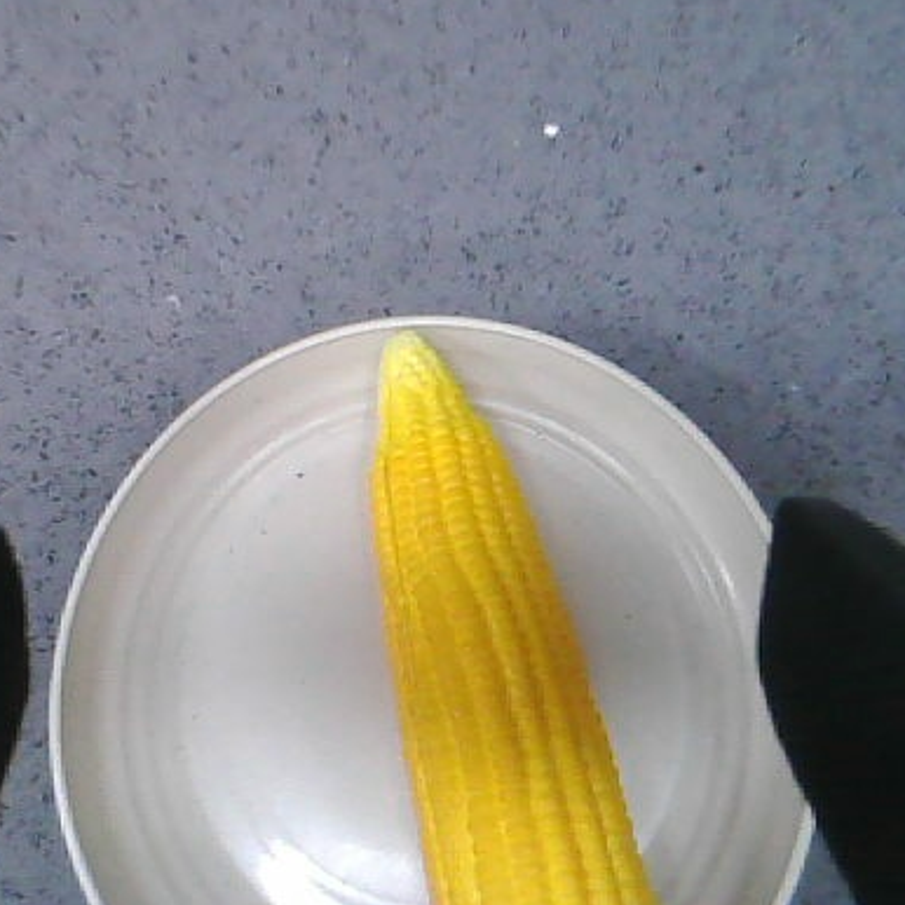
In a right-to-left scan of the image, is the white plate at (226, 746) met before or after the midpoint?
after

Measured horizontally, which side edge of the photo is a shorter distance from the white plate at (226, 746): left or right?
left

